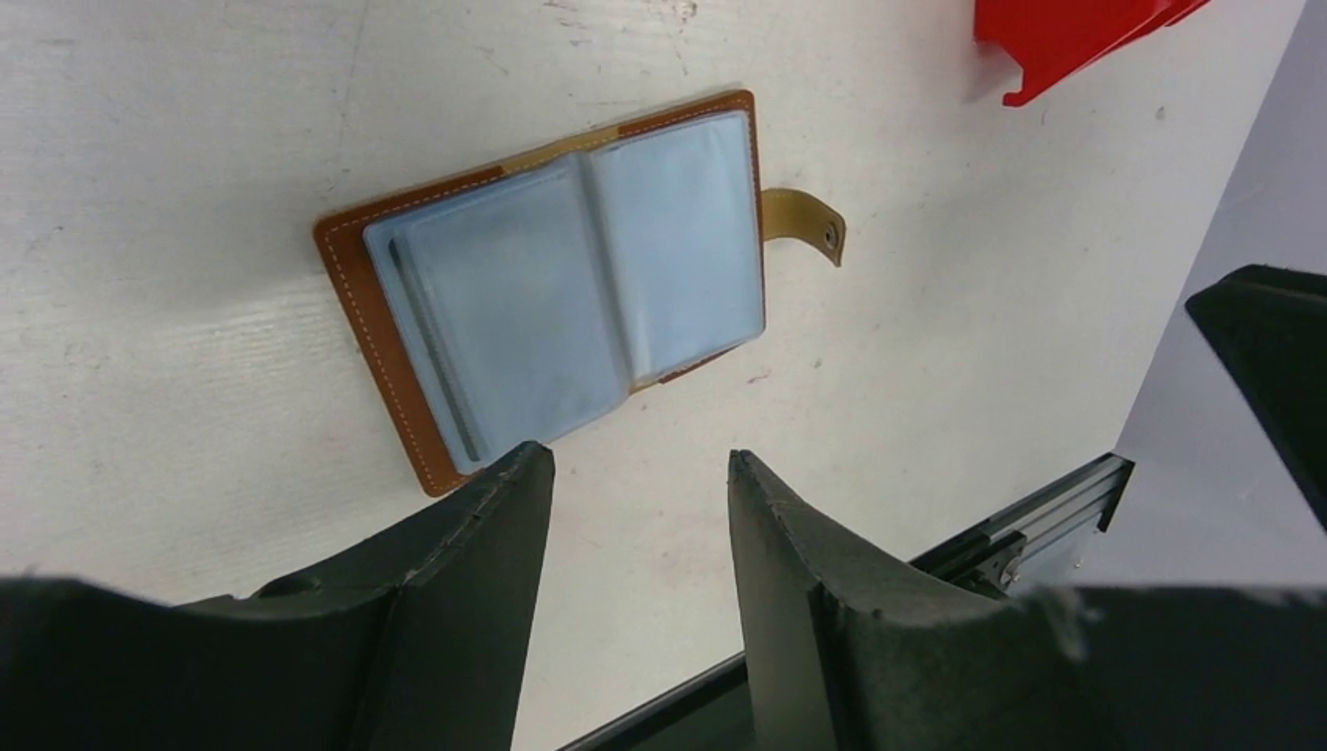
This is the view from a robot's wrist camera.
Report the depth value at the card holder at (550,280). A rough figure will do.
Roughly 9 in.
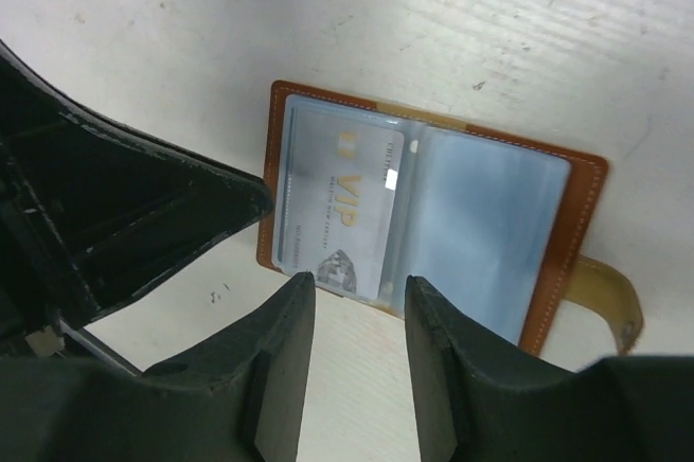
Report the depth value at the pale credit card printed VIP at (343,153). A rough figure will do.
Roughly 9 in.
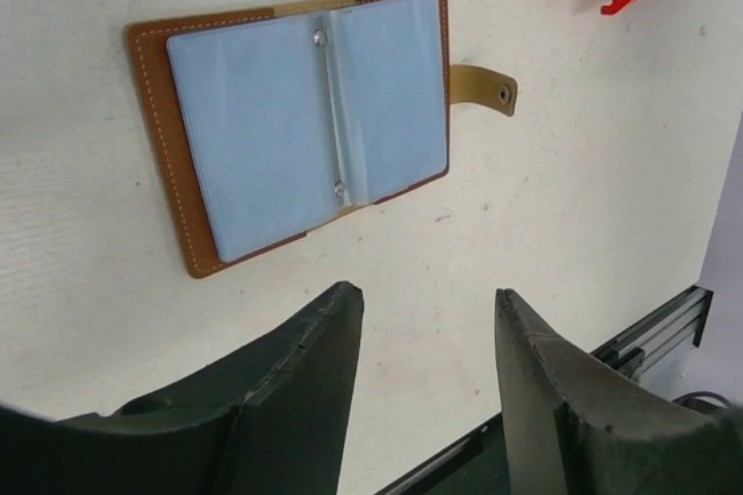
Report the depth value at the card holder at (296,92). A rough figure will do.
Roughly 10 in.
